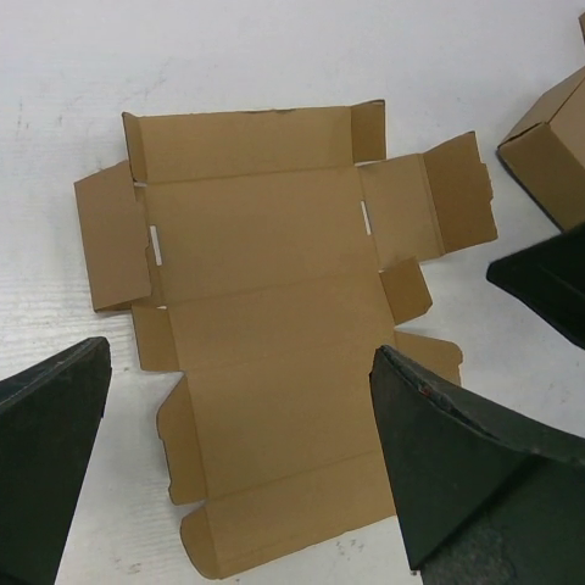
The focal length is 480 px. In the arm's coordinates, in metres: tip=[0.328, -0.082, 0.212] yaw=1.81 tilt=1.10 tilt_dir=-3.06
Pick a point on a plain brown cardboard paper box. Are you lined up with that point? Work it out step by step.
Plain brown cardboard paper box: at (285, 273)
Where the gripper would land if lowered vertically: (169, 373)
Offset right in the image ≈ 0.087 m
Offset up in the image ≈ 0.079 m
Image right, in the arm's axes = (cos(yaw), sin(yaw)) = (cos(1.81), sin(1.81)) = (-0.237, 0.972)
Image up, in the arm's axes = (-sin(yaw), cos(yaw)) = (-0.972, -0.237)
Move = offset right · image right + offset up · image up = 0.087 · (-0.237, 0.972) + 0.079 · (-0.972, -0.237) = (-0.097, 0.066) m
New position = tip + move = (0.328, -0.082) + (-0.097, 0.066) = (0.231, -0.016) m
Length of the move = √((-0.097)² + 0.066²) = 0.117 m
Lined up (within 0.02 m)? 0.117 ≥ 0.02, so no
